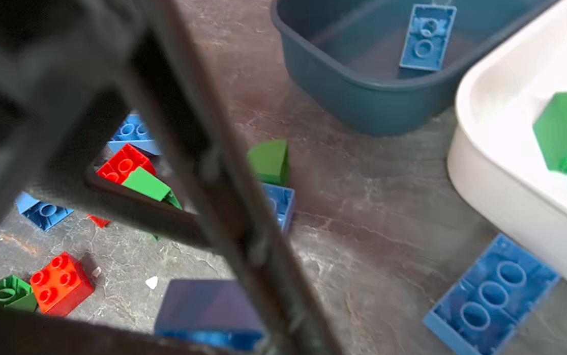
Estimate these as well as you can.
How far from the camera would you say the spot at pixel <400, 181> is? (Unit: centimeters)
~27.4 cm
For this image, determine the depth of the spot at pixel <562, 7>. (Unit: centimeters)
~25.9 cm
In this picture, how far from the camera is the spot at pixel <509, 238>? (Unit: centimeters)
~24.4 cm
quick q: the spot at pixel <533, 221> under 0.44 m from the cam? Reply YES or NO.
YES
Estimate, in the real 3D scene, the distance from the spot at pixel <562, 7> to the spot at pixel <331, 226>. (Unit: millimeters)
~198 mm
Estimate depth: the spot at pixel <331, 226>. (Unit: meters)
~0.258 m
